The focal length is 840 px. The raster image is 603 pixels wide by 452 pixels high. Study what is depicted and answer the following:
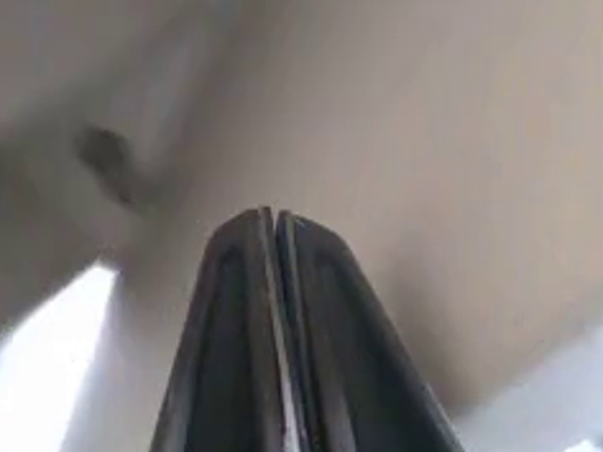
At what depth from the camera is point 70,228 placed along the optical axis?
2.264 feet

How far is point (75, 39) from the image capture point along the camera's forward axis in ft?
1.452

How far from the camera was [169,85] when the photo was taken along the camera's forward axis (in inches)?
21.74

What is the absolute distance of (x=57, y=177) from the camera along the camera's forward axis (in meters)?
0.670

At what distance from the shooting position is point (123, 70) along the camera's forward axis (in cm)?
56.6

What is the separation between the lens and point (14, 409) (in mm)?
717

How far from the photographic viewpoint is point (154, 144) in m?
0.585

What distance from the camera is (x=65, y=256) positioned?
697mm
